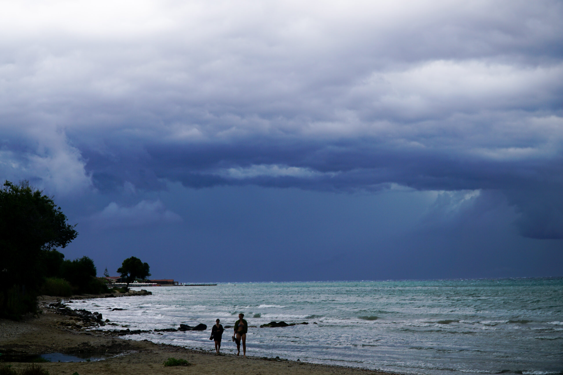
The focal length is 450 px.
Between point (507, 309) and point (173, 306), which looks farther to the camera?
point (173, 306)

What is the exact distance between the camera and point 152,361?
19.3 meters

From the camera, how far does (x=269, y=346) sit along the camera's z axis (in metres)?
26.9

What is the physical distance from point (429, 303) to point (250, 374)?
1838 inches

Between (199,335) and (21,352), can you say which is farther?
(199,335)

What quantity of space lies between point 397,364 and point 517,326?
58.4 feet

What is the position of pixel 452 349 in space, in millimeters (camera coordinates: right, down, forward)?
(9269, 8821, 24156)

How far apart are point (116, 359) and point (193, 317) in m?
27.3

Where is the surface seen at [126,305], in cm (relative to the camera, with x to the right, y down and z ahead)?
(-2295, 1753, 6594)

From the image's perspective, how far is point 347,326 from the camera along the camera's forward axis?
36.0m

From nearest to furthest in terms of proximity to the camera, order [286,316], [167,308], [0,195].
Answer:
1. [0,195]
2. [286,316]
3. [167,308]

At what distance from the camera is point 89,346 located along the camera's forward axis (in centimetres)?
2372

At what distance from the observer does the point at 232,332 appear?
3450 cm

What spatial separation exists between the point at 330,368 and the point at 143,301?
66.4 m

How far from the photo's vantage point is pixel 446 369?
62.9 feet

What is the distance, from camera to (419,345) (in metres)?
25.7

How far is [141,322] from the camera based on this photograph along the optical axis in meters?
41.5

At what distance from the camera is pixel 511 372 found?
60.3 ft

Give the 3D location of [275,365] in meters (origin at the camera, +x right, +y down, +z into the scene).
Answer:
(-0.28, 7.75, 19.39)

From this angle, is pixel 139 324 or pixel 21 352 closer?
pixel 21 352

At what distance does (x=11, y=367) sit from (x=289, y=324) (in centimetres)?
2662

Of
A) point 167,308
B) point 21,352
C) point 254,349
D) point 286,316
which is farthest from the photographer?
point 167,308

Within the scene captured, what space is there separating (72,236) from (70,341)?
132ft
